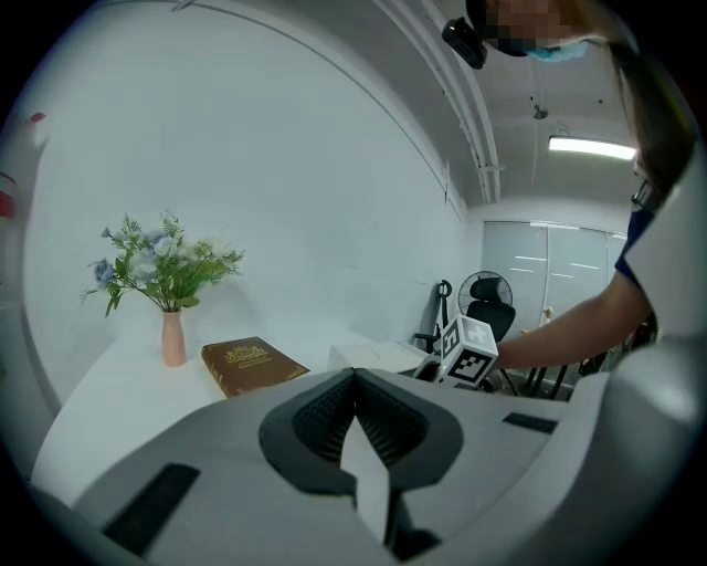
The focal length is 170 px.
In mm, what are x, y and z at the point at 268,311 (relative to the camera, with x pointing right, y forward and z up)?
(-292, 540, -93)

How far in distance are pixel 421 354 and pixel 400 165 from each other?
3.854 ft

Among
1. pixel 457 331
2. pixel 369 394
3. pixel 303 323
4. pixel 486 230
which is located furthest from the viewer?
pixel 486 230

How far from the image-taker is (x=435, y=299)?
1.672 meters

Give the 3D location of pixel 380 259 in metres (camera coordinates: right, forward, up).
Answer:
(0.156, 0.932, 0.143)

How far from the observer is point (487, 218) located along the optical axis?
7.662 ft

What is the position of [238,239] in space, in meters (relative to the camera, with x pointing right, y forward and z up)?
(-0.353, 0.445, 0.139)

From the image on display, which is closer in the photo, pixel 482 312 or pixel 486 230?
pixel 482 312

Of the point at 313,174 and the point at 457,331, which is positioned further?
the point at 313,174

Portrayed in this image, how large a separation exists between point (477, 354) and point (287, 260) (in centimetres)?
58.4

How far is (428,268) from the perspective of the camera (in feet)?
4.668

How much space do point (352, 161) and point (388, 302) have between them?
2.682 ft

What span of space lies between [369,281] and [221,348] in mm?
713

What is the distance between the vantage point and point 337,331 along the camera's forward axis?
76.8 centimetres

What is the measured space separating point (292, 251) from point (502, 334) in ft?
4.229

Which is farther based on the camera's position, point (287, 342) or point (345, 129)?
point (345, 129)

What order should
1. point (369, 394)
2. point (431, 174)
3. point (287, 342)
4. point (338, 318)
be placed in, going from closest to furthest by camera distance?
point (369, 394), point (287, 342), point (338, 318), point (431, 174)

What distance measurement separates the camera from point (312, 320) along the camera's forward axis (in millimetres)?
665

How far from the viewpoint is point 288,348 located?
509 millimetres

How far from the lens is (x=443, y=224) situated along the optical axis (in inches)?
64.41

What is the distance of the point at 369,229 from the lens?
84.3cm

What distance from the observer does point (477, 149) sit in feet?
4.543

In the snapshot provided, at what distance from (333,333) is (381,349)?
34.0cm
